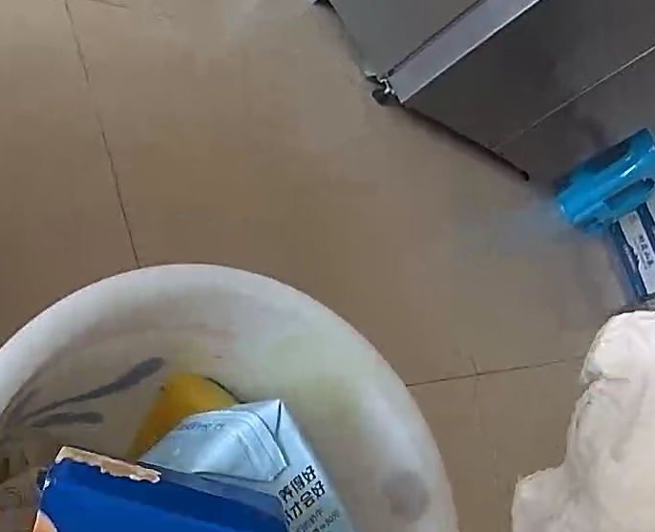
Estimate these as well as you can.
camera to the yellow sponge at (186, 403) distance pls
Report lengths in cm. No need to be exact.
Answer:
18 centimetres
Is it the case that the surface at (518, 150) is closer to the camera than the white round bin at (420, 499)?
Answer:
nope
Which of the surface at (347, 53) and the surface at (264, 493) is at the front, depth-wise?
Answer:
the surface at (264, 493)
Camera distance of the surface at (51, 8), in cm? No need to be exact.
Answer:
70 centimetres
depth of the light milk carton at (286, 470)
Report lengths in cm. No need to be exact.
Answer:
16 centimetres
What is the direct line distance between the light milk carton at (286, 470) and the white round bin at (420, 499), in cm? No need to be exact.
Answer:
6 centimetres
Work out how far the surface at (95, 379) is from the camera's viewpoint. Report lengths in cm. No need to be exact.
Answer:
17 centimetres
